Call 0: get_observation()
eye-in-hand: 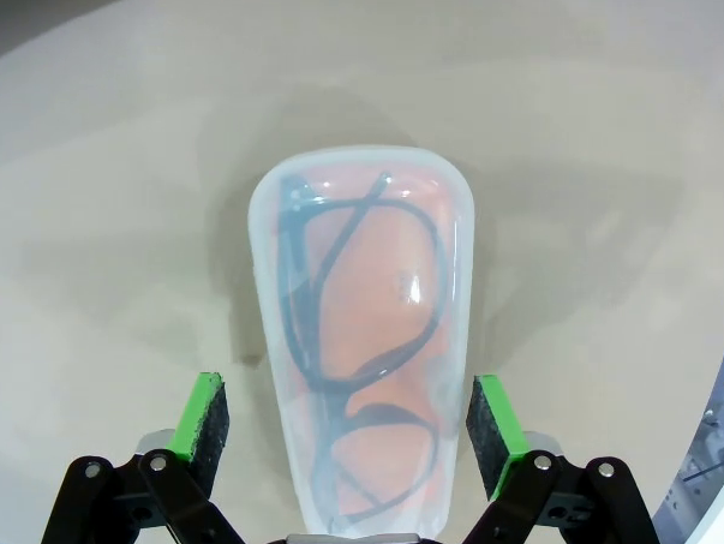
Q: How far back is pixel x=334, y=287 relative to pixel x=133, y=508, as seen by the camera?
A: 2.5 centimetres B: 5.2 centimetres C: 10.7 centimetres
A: B: 5.2 centimetres
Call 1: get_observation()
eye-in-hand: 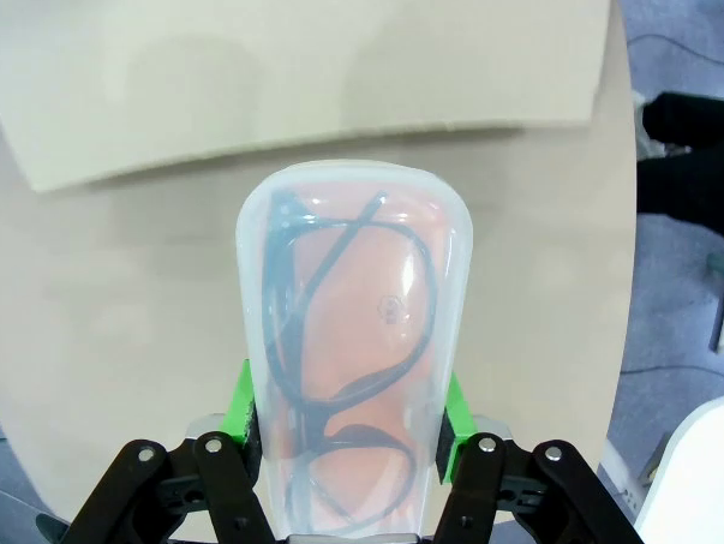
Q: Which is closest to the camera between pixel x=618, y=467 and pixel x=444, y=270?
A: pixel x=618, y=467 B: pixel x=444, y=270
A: B: pixel x=444, y=270
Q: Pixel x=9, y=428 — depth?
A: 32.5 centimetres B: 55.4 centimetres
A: A: 32.5 centimetres
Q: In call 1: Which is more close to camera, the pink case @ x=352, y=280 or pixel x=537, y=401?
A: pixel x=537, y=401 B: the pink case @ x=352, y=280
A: B: the pink case @ x=352, y=280
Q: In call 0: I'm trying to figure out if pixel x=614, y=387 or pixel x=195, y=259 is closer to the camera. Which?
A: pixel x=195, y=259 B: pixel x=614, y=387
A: A: pixel x=195, y=259
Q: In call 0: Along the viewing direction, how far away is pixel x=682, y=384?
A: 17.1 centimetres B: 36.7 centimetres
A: A: 17.1 centimetres
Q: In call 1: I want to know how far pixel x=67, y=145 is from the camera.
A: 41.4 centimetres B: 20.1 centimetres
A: B: 20.1 centimetres
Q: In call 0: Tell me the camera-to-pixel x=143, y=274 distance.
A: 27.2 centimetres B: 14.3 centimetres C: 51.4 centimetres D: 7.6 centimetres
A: B: 14.3 centimetres
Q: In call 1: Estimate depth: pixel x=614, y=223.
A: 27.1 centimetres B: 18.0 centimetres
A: A: 27.1 centimetres
